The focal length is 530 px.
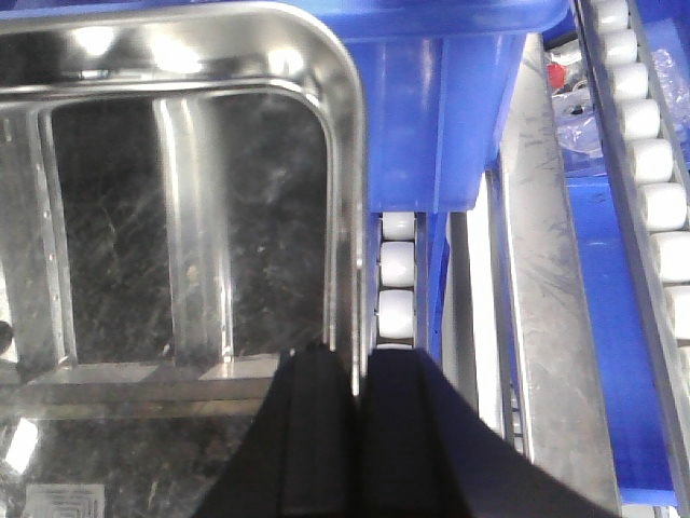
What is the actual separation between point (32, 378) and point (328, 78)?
0.517 feet

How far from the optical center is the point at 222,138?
0.602 feet

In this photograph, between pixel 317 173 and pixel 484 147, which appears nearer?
pixel 317 173

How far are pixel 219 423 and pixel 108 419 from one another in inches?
1.57

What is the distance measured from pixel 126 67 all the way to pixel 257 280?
81 millimetres

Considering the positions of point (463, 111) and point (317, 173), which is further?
point (463, 111)

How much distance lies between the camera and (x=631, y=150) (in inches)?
14.10

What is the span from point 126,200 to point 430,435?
15.4 cm

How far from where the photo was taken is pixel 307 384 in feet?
0.328

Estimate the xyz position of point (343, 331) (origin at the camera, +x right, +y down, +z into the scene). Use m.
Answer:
(-0.001, 0.022, 0.133)

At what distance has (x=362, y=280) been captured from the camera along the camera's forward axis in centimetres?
13.9

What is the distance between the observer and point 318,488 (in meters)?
0.074

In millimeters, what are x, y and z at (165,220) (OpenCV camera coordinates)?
(-65, -8, 194)

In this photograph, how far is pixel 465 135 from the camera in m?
0.294

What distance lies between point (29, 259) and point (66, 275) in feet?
0.062

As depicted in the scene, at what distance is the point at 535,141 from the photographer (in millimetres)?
350

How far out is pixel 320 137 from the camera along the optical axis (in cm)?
17.8

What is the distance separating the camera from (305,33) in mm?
150

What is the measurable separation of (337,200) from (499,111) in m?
0.156

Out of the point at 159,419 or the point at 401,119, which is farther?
the point at 401,119

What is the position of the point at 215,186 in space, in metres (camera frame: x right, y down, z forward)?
(-0.046, -0.020, 0.187)
